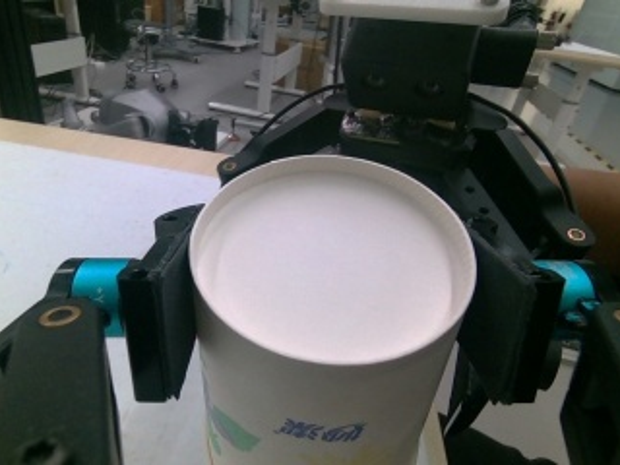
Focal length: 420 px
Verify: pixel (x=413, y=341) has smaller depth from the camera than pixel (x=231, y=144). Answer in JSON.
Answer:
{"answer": true}
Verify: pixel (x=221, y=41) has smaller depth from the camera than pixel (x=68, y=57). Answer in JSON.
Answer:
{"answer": false}
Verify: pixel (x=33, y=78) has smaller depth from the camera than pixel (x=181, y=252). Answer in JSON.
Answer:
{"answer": false}
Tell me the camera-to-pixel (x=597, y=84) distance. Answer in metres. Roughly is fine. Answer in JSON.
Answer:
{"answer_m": 5.2}
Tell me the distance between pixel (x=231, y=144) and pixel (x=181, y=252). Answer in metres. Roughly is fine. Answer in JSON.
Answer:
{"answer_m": 2.2}
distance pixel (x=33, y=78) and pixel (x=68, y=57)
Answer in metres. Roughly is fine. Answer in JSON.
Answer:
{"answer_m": 1.3}
